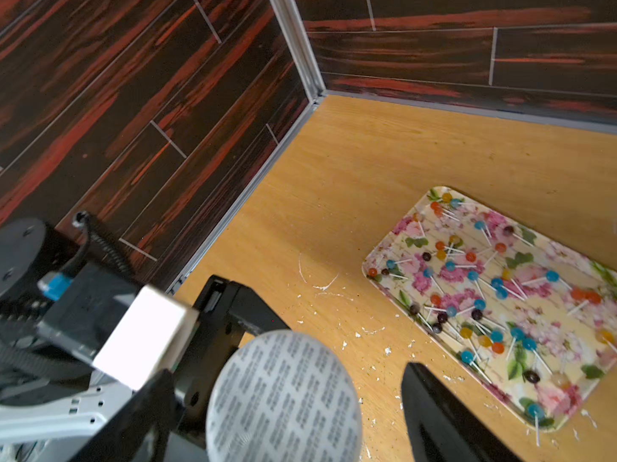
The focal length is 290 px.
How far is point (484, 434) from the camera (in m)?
0.067
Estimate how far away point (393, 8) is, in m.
0.554
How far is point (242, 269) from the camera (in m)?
0.641
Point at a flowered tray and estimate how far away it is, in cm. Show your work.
Position in the image: (554, 283)
Opposite edges: (455, 356), (559, 243)
Size in the image = √((559 − 455)² + (356 − 243)²) = 154 px
Actual size ≈ 21.2 cm
Distance = focal length × actual size / size in the image = 290 × 21.2 / 154 = 39.9 cm
